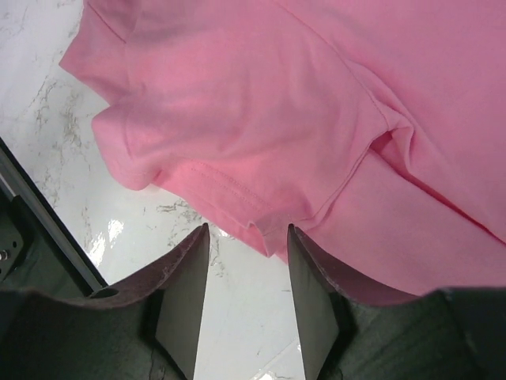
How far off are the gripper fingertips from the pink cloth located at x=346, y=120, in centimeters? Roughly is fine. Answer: 9
